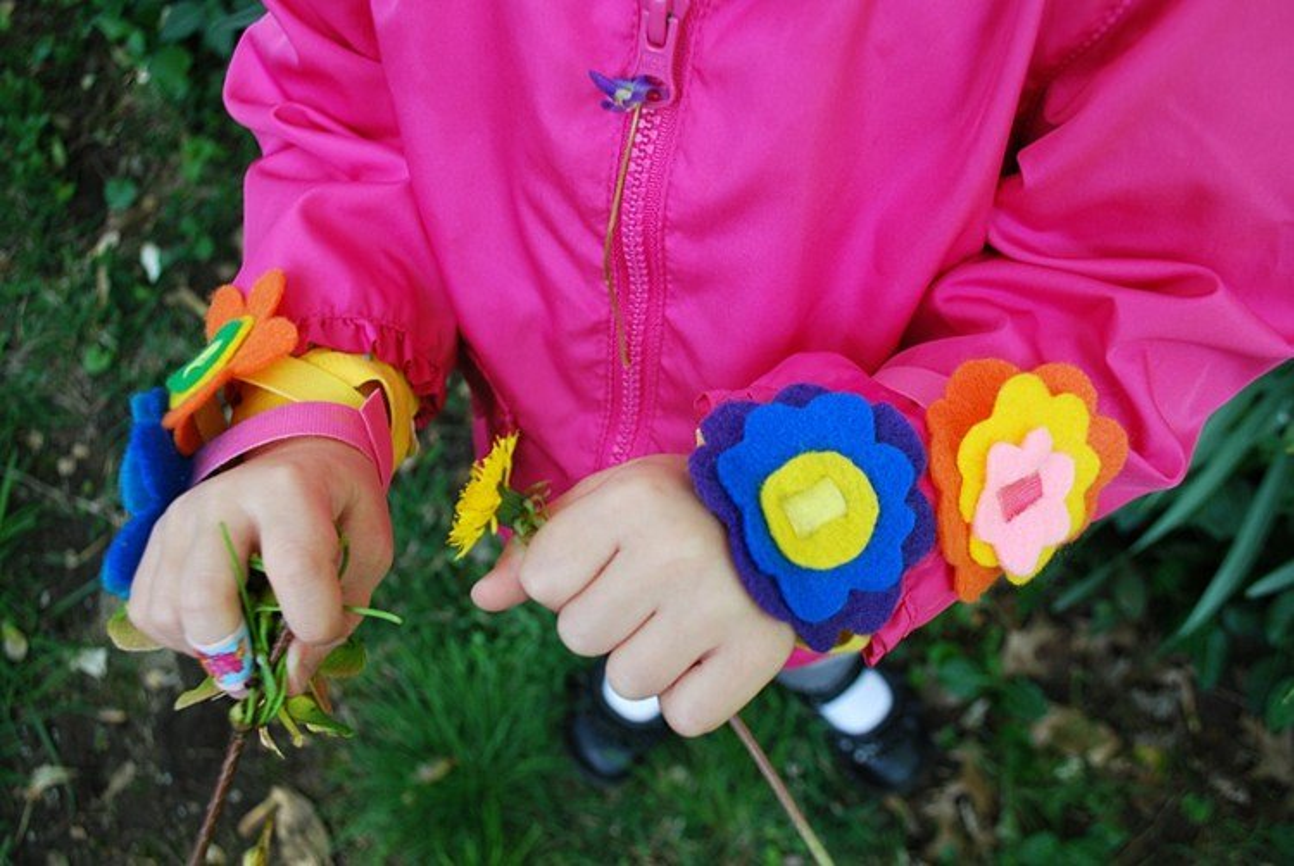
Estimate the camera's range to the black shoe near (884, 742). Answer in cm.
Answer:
72.3 centimeters
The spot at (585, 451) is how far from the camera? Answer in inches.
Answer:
21.1 inches
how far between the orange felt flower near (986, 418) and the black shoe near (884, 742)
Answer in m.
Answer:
0.346 meters
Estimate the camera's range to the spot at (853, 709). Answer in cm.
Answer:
71.8 centimeters
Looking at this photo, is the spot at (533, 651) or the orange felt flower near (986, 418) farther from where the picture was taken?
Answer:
The spot at (533, 651)
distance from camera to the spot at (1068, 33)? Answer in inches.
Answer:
15.4 inches
